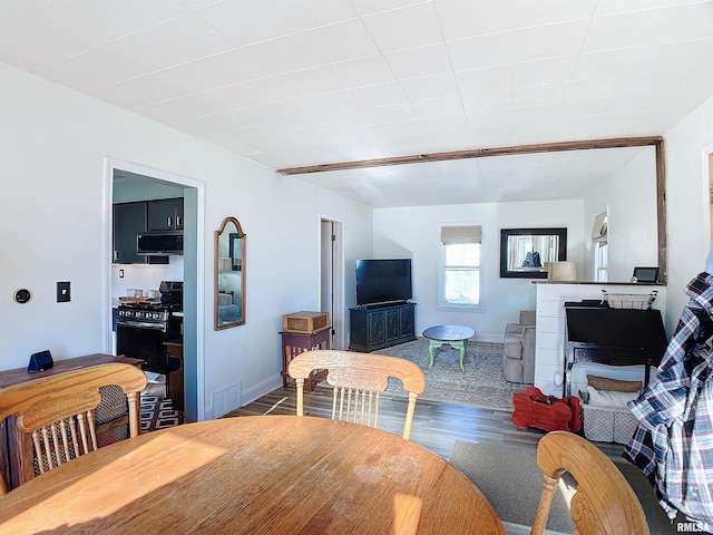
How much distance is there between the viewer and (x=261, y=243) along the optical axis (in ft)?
13.4

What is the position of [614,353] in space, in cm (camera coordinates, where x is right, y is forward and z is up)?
(200, 304, -67)

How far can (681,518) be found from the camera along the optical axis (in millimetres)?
2062

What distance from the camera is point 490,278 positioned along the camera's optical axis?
22.4 feet

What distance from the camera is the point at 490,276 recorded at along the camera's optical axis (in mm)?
6828

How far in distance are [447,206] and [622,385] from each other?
14.2 feet

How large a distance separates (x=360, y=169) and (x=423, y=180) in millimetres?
956

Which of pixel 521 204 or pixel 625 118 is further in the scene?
pixel 521 204

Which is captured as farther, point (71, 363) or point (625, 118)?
point (625, 118)

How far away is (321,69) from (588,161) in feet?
10.4

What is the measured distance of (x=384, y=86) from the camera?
2.30m

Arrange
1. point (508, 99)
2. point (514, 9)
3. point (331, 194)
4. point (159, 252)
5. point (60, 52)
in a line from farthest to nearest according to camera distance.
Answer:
1. point (331, 194)
2. point (159, 252)
3. point (508, 99)
4. point (60, 52)
5. point (514, 9)

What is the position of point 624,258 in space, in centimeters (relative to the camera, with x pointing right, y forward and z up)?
(277, 405, 10)

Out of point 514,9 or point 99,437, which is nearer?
point 514,9

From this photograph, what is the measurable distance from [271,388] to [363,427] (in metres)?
3.11

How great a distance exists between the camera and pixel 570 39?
1801mm

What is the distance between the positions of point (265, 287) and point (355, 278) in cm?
244

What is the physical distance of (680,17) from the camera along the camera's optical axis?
164cm

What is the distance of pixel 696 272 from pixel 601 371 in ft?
4.06

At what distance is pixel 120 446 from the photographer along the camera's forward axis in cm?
123

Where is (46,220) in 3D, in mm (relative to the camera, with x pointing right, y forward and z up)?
(-1770, 2234, 270)

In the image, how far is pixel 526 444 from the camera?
121 inches

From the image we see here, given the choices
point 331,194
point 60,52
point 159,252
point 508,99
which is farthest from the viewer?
point 331,194
